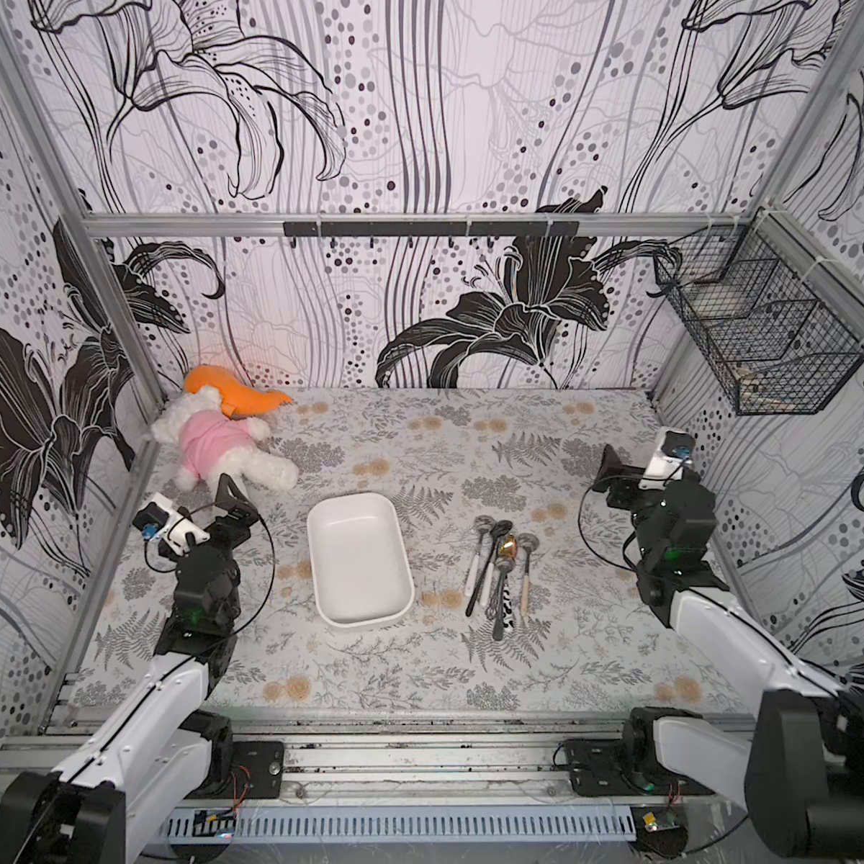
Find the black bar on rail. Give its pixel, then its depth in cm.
(313, 228), 92.7 cm
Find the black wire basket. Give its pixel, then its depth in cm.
(770, 322), 90.0 cm
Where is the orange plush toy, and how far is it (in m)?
(237, 397), 1.174 m
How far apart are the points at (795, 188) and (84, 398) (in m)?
1.291
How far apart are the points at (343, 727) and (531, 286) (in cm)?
87.8
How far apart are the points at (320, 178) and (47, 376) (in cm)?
56.3
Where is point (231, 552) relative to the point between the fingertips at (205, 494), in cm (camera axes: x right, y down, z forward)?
5.6, 7.8, -5.7
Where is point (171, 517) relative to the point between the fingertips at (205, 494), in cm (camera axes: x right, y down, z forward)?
-0.4, 1.8, -12.1
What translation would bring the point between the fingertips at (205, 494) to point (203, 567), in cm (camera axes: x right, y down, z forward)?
6.1, 6.8, -18.8
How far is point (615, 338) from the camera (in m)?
1.169
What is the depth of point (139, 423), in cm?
121.4
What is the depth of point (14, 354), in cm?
78.9
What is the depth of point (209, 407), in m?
1.098
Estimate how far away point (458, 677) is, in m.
0.837
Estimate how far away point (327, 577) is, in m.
0.941
